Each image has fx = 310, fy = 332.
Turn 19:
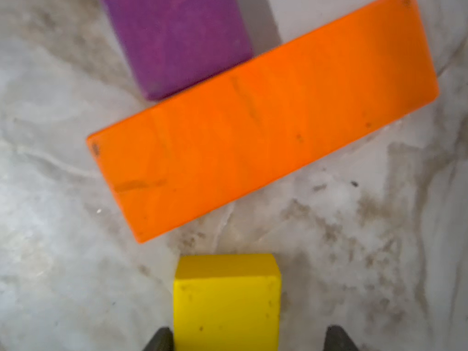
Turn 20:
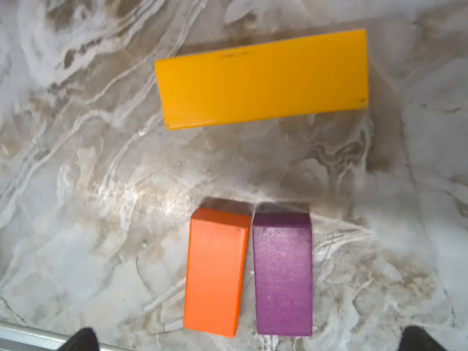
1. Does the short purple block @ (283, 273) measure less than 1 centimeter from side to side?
no
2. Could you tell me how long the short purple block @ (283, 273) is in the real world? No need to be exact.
6 centimeters
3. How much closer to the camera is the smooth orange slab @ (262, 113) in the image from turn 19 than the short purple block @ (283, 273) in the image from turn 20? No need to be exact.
8 centimeters
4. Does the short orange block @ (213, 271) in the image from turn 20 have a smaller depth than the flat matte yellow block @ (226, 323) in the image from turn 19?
no
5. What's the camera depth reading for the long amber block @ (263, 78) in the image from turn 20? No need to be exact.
13 centimeters
